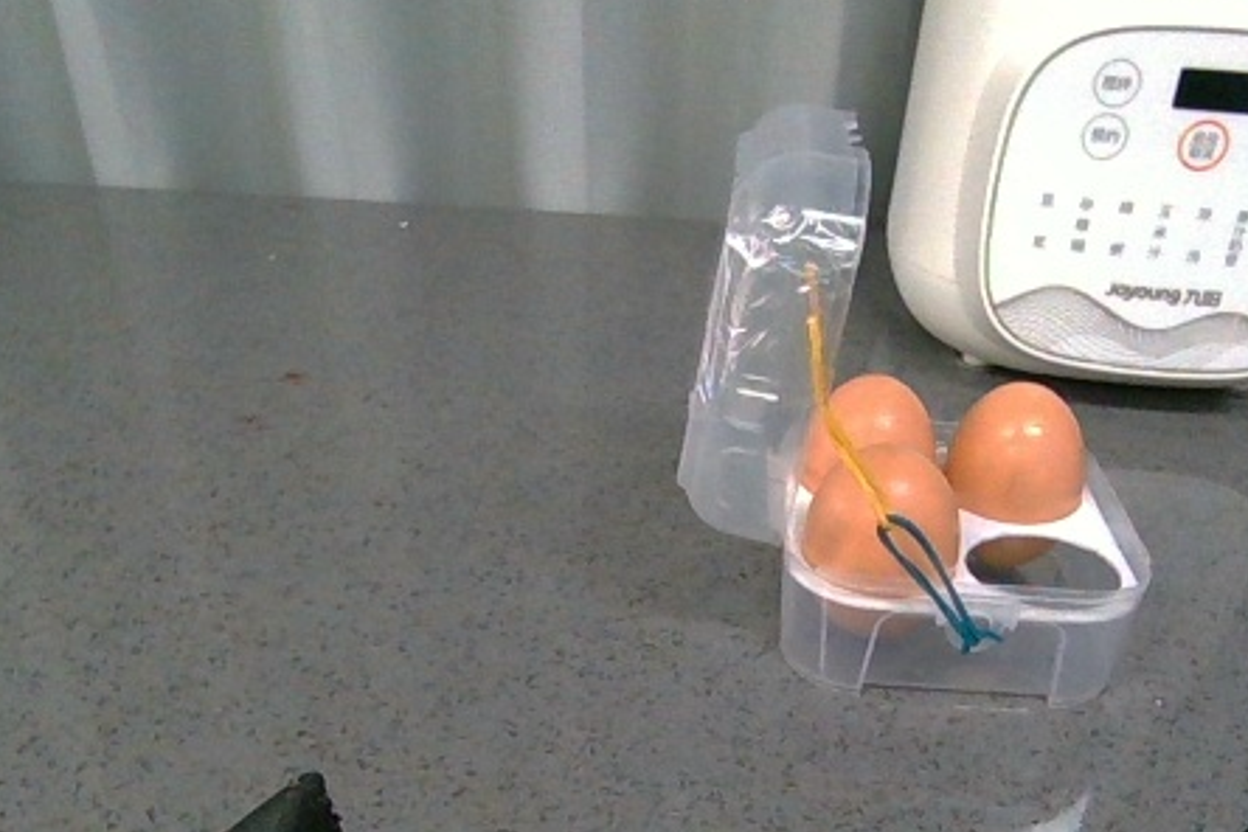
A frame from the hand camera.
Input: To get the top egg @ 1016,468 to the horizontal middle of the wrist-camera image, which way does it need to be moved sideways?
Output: left
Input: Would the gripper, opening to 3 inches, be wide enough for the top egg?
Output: yes
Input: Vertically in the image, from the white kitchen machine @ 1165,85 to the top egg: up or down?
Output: down
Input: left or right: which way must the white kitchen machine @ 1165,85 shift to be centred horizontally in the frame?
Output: left
